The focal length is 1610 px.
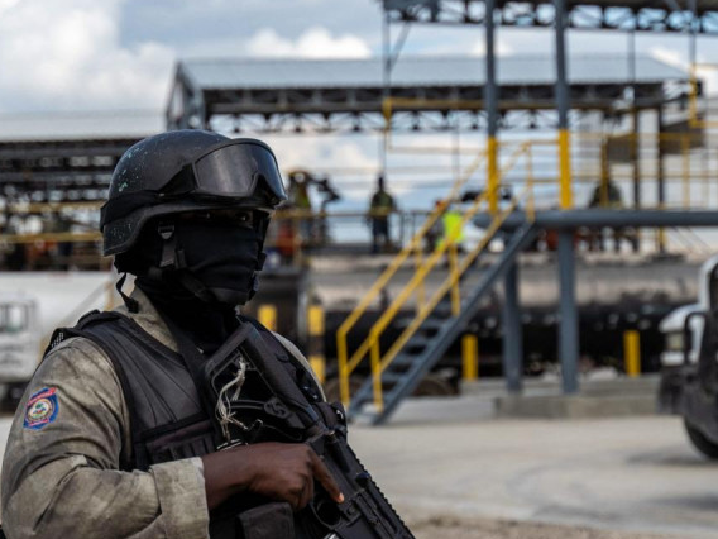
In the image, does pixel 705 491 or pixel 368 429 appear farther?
pixel 368 429

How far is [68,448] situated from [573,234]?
67.6 ft

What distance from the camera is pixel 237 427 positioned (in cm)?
287

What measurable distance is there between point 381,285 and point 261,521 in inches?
833

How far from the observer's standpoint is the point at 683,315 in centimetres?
1393

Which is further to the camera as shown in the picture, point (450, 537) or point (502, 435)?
point (502, 435)

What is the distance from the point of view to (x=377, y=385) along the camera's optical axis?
21.4 m

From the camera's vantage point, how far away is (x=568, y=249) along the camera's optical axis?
22.6m

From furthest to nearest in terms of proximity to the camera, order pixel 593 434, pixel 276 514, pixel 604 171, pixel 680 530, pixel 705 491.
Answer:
1. pixel 604 171
2. pixel 593 434
3. pixel 705 491
4. pixel 680 530
5. pixel 276 514

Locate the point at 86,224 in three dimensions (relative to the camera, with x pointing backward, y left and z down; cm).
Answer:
(-3669, 620, -102)

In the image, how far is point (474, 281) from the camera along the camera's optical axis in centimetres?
2421

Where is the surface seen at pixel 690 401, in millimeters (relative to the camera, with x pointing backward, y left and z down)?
(-11826, -2421, 966)

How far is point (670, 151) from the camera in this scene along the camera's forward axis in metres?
26.1

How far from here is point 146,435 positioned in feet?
9.25

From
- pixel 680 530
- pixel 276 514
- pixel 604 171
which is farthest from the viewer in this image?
pixel 604 171

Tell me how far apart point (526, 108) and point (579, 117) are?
766cm

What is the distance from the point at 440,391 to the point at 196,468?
25437 mm

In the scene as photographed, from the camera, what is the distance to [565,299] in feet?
74.6

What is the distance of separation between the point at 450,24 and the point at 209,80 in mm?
7370

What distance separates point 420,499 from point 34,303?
17223mm

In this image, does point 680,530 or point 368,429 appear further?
point 368,429

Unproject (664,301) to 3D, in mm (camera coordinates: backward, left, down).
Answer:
(-28281, -5314, 567)

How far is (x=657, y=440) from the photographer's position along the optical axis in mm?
17900
